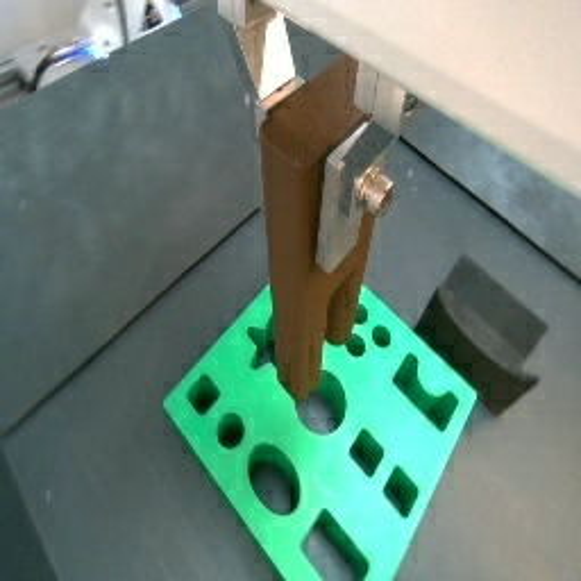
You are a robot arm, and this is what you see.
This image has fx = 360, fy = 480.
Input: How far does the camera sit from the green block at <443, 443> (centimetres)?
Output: 34.8 centimetres, roughly.
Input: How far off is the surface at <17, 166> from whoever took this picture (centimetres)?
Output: 35.6 centimetres or so.
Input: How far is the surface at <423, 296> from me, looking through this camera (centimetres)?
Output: It's roughly 48.2 centimetres from the lens.
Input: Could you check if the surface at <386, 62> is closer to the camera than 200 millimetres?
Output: yes
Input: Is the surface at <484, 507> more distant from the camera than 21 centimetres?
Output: yes
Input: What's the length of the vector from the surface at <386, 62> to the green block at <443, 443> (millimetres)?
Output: Around 340 millimetres.
